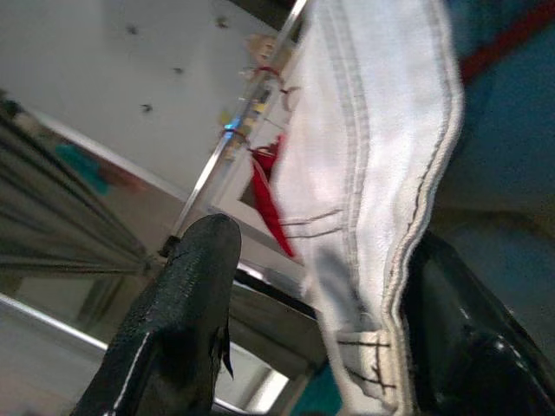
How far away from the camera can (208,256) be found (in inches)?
2.84

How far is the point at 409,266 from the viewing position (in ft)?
0.234

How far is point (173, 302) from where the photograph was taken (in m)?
0.062

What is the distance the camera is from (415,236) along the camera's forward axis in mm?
74

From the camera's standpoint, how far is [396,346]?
0.069 m

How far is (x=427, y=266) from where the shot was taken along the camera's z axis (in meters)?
0.070

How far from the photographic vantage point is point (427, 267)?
0.070 m

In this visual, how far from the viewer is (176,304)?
6.2 cm
